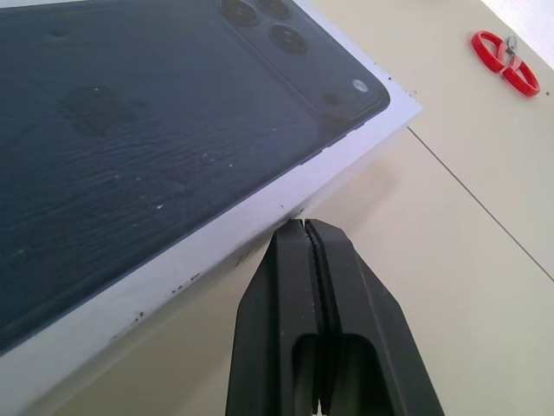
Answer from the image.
- Check which of the surface at <422, 155> and the surface at <188, 282> is farther from the camera.
a. the surface at <188, 282> b. the surface at <422, 155>
- b.
- what's the real distance the surface at <18, 69> to the surface at <374, 246>
a. 10.1 cm b. 6.6 cm c. 15.5 cm
- c.
- What's the camera depth reading for the surface at <194, 158>?
a. 5.3 cm b. 8.8 cm
- b.
- What's the range from the camera to the surface at <63, 67>?
a. 8.8 cm b. 19.8 cm c. 13.2 cm d. 5.9 cm
- a.
- Let me know the depth of the surface at <374, 246>.
a. 9.0 cm b. 33.3 cm c. 17.3 cm
- c.
- What's the distance from my viewpoint to the surface at <286, 212>?
a. 18.0 cm b. 8.6 cm
- b.
- What's the depth to the surface at <18, 69>?
a. 15.8 cm b. 8.4 cm
- b.
